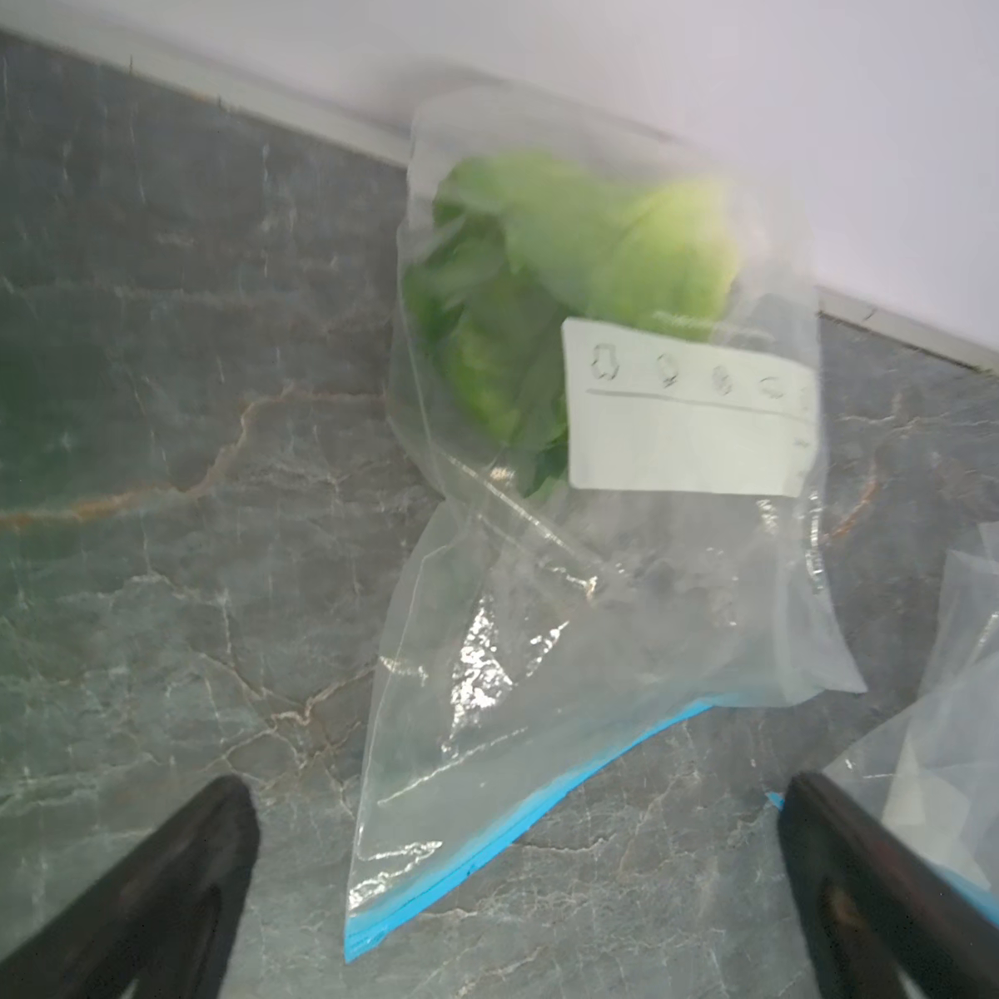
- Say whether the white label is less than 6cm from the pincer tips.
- no
